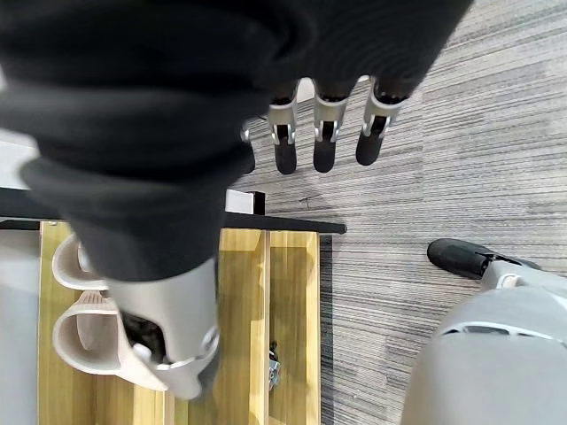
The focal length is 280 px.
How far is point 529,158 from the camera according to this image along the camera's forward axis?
1.547ft

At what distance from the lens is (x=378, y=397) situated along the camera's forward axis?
1.949ft

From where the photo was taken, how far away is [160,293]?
60 millimetres

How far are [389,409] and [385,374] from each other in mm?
69

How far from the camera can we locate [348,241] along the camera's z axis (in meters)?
0.644

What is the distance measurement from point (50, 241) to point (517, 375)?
0.489 m

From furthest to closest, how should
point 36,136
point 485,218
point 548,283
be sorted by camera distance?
1. point 485,218
2. point 548,283
3. point 36,136

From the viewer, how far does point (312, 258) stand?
0.624 m

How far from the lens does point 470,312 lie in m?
0.170

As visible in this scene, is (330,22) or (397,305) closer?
(330,22)

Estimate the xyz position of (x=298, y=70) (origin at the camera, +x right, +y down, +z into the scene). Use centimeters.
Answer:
(0.6, -3.6, 6.4)

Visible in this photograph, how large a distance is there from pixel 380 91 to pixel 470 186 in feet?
1.695

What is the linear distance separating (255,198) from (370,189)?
30.2cm

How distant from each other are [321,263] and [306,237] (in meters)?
0.100

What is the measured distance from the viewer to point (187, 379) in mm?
83

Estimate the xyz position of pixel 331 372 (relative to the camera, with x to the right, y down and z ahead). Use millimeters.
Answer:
(144, 345, 658)

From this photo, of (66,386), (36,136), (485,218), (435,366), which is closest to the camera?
(36,136)

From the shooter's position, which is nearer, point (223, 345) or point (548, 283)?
point (548, 283)

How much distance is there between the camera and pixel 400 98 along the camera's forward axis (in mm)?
119

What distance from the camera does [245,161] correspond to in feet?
0.198

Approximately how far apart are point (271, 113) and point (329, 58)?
0.072 m

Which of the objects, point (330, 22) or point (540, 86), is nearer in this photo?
point (330, 22)

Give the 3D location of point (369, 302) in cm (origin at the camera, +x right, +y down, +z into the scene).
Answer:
(21.8, 16.8, 61.3)
